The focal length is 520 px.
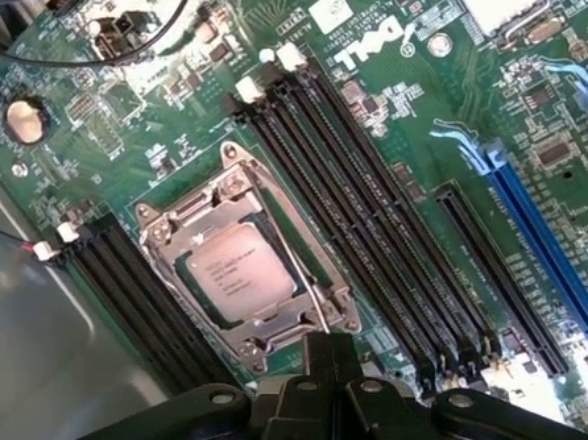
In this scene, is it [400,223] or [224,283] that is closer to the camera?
[400,223]

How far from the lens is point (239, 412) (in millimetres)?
101

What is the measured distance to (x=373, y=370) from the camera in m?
0.237

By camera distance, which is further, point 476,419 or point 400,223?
point 400,223

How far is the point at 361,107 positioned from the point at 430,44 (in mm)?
34

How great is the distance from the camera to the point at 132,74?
224 mm

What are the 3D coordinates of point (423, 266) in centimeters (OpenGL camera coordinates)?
(5.4, -2.0, -21.8)

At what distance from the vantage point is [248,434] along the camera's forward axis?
102 millimetres

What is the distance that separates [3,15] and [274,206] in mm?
165

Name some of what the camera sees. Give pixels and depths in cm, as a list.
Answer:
- cpu (240,270): 23.5 cm

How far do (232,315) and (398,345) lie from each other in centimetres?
7.8

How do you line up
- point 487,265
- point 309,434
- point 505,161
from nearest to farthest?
point 309,434, point 505,161, point 487,265

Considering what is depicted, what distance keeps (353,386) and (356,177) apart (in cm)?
11.1

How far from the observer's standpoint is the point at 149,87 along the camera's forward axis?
0.224 meters

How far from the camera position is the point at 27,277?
25.7 cm

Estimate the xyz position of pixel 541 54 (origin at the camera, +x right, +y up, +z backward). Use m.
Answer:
(0.086, 0.058, -0.179)

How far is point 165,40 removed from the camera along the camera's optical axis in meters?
0.214

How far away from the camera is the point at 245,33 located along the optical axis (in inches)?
8.02
